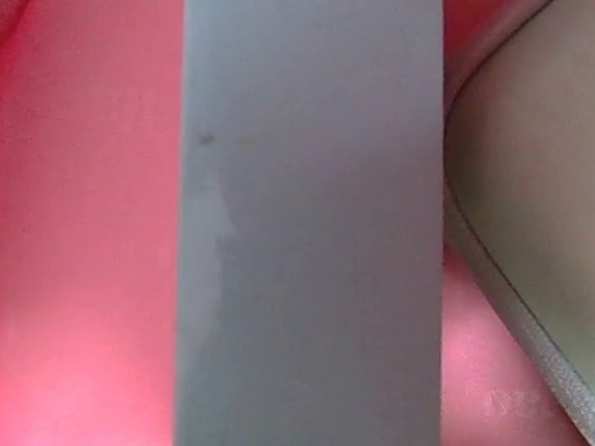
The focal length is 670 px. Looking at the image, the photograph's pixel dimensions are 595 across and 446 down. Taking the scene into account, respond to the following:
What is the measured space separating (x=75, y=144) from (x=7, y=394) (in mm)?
63

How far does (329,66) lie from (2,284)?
4.31 inches

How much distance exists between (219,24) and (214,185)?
0.020m

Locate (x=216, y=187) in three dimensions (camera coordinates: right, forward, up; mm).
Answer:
(-10, 82, 4)

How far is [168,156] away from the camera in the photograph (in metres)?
0.159

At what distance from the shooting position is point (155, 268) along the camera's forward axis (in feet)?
0.520

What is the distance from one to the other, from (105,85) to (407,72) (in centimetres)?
9.5

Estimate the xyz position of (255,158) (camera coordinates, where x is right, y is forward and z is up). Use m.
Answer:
(-0.005, 0.082, 0.008)

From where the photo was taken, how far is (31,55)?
158mm

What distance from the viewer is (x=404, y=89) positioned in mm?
84

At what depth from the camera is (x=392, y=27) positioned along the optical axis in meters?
0.085

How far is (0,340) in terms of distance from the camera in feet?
0.519

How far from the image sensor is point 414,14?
85 millimetres

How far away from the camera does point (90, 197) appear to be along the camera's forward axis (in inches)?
6.24

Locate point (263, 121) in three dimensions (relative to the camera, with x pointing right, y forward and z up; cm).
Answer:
(-0.4, 8.3, 1.2)

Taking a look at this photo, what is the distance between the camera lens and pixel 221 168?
0.082m
